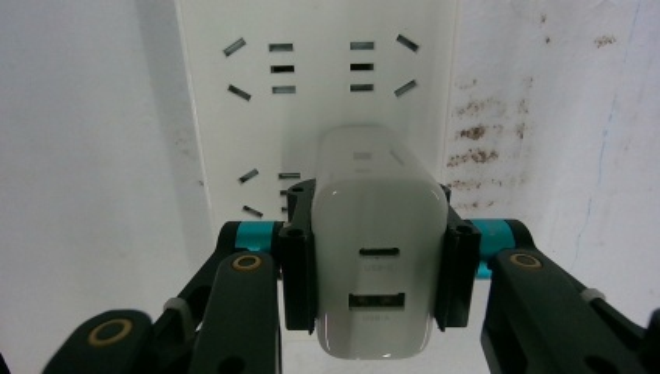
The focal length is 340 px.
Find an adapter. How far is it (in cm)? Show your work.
Location: (379, 204)
Edges: (315, 243), (441, 243)
Size in the image = 441 - 315 = 126 px
True size: about 2.9 cm
Depth = focal length * true size / size in the image = 340 * 2.9 / 126 = 7.8 cm
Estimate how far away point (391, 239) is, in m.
0.07
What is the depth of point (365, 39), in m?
0.10
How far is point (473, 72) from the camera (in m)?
0.14
